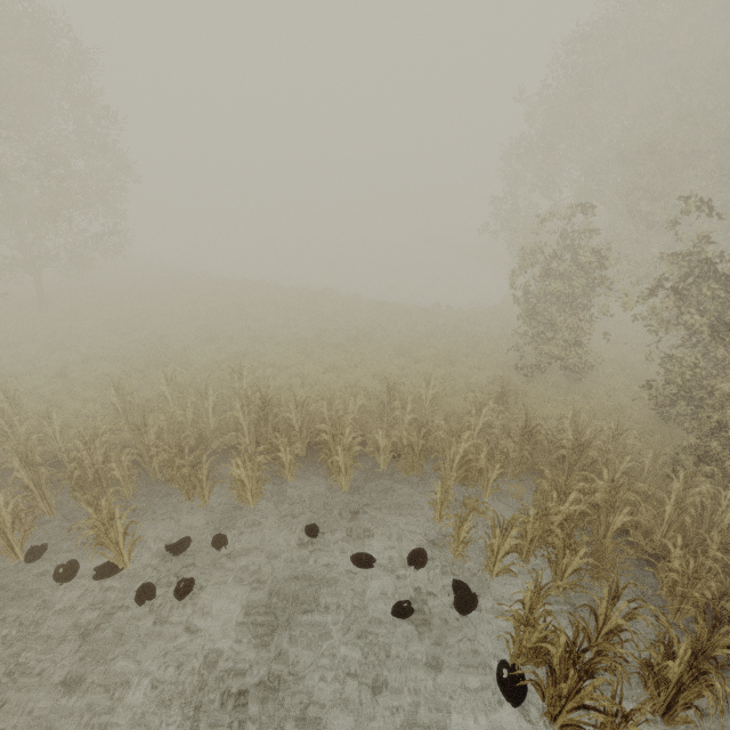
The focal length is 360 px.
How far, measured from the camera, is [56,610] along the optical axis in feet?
19.5

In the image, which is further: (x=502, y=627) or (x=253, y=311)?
(x=253, y=311)

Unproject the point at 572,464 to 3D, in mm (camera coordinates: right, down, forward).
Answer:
(4582, 2209, 8078)

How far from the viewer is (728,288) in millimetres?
7426

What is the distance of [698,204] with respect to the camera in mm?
8391

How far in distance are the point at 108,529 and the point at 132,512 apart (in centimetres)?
181

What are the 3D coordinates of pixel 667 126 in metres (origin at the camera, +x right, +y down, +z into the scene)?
(12.34, -9.73, 14.87)

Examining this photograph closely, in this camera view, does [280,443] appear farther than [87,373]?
No

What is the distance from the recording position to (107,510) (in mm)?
5977

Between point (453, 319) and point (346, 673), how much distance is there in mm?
16262

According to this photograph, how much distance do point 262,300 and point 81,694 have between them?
19.6m

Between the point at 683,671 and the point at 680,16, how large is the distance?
2372 cm

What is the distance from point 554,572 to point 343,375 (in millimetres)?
8349

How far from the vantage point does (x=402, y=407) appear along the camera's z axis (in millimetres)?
9266

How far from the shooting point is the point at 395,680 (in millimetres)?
5246

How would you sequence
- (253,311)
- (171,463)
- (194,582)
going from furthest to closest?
(253,311) > (171,463) > (194,582)

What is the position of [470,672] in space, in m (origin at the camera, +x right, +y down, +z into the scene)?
(1.55, 4.51, 5.35)

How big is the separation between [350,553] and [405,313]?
15427 mm

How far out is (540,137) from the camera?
20016mm

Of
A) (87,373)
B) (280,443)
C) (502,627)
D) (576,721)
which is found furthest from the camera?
(87,373)

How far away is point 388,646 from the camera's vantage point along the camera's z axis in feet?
18.5

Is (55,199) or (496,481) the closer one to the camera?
(496,481)
